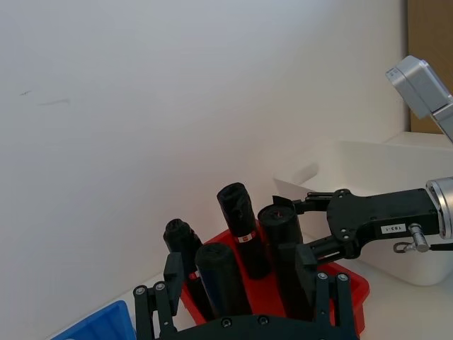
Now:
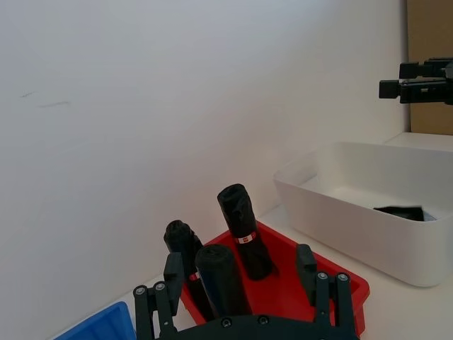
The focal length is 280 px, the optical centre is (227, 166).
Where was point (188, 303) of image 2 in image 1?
[188, 303]
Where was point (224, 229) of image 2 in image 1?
[223, 228]
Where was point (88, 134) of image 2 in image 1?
[88, 133]
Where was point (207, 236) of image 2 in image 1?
[206, 235]
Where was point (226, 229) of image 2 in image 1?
[226, 228]
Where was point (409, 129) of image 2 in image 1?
[409, 129]
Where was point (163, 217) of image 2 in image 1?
[162, 216]
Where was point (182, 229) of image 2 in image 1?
[182, 228]
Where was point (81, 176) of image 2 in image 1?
[80, 174]
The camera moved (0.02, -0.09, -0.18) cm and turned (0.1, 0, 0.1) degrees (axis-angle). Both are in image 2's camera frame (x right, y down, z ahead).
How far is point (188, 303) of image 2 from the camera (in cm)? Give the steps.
In image 1: (188, 303)
Lens distortion: small
Without the rotation = (188, 303) rotated by (-0.1, 0, -0.1) degrees = (188, 304)
Disparity in y = 304 - 303 = 1 px, too small to triangulate
Estimated depth: about 36.1 cm
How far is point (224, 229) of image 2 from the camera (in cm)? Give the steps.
In image 1: (223, 228)
Lens distortion: small
Without the rotation = (223, 228) rotated by (-0.1, 0, -0.1) degrees = (223, 229)
Disparity in x = 223 - 224 = -1 px, too small to triangulate
Estimated depth: about 59.5 cm
